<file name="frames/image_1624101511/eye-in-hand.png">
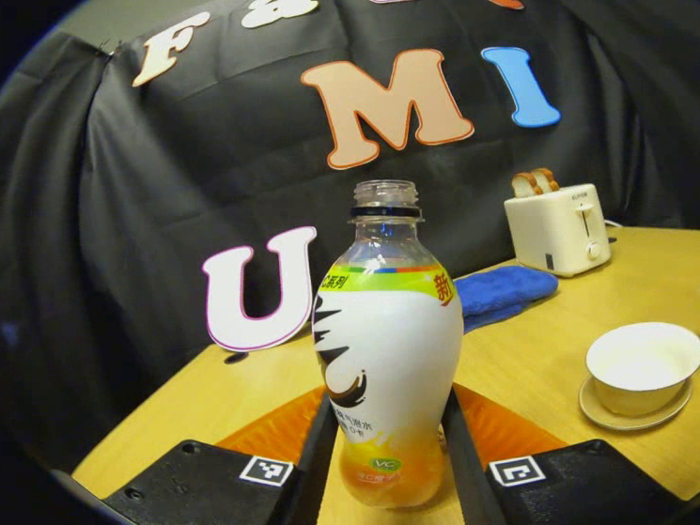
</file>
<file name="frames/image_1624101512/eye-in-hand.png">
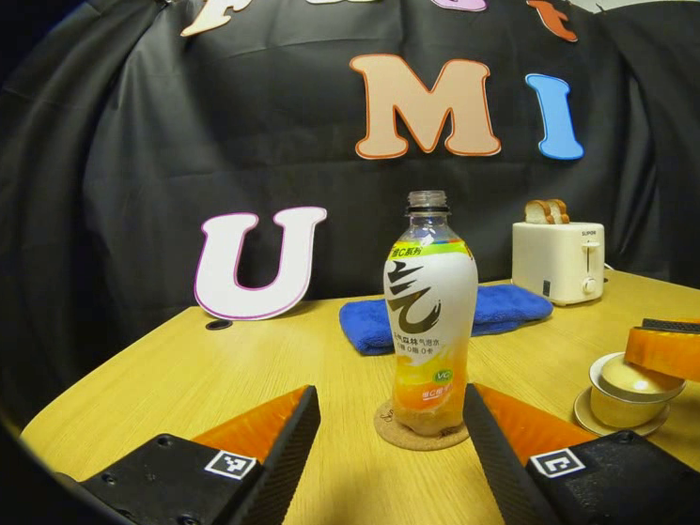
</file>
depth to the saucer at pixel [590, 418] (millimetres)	140
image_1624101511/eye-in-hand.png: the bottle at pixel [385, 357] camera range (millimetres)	90
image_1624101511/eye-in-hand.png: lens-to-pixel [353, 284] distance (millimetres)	99
